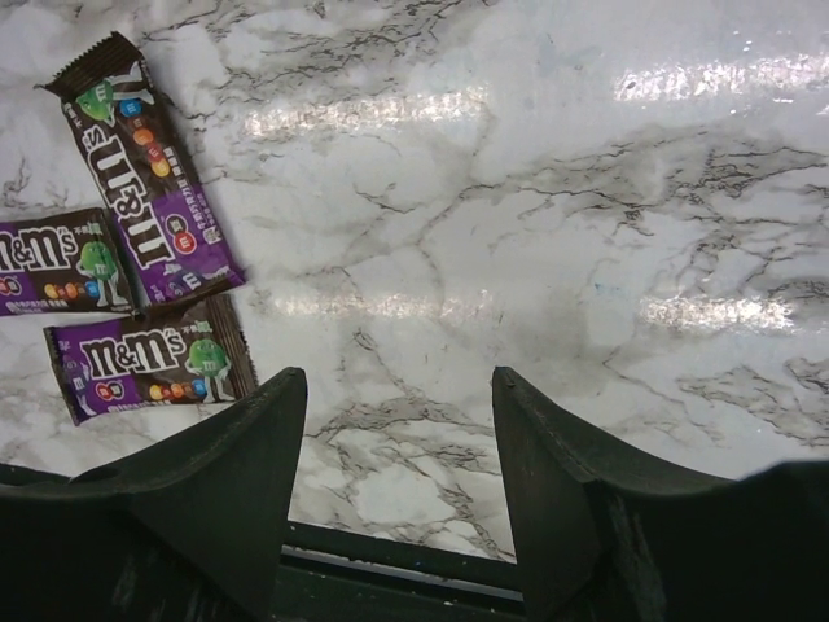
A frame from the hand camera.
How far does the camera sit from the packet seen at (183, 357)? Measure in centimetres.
Roughly 28.4cm.

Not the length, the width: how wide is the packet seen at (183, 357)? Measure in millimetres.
Roughly 52mm.

